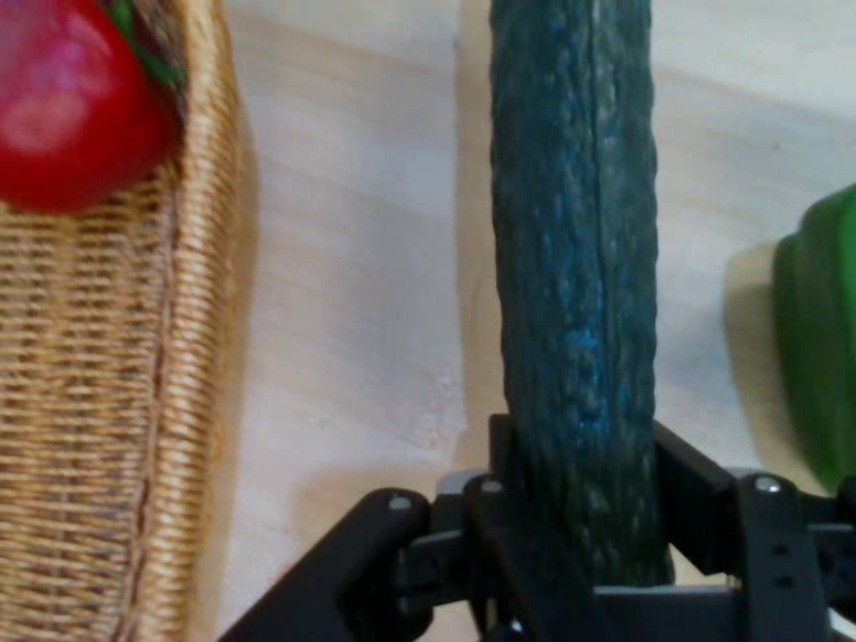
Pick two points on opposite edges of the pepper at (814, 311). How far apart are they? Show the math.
Real span: about 7.5 cm
Edge pixels: (814, 205), (814, 471)
Span in pixels = 471 - 205 = 266 px
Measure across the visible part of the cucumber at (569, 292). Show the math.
Real span: about 2.9 cm
Edge pixels: (499, 295), (654, 290)
Span in pixels = sqrt((654 - 499)^2 + (295 - 290)^2) = 155 px
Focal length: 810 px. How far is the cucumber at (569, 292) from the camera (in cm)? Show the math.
Depth = focal length * real span / span in pixels = 810 * 2.9 / 155 = 15.2 cm
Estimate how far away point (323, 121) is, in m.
0.285
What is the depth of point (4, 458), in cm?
26.7
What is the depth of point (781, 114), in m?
0.259
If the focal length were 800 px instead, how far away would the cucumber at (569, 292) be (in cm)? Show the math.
Depth = focal length * real span / span in pixels = 800 * 2.9 / 155 = 15.0 cm
